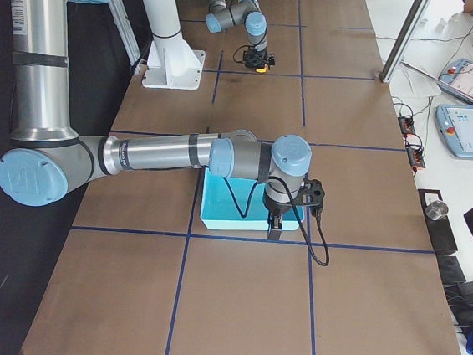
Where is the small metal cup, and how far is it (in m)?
(436, 209), 1.086 m
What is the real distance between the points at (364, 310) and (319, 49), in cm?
119.0
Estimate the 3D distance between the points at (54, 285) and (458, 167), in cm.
155.5
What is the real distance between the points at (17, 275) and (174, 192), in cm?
52.4
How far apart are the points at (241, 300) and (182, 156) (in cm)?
49.0
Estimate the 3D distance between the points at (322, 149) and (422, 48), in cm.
105.5
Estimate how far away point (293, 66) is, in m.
1.505
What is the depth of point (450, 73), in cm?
159.1
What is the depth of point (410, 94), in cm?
154.8
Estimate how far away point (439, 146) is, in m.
1.354
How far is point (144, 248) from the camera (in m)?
1.001
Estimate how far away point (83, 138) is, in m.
0.707
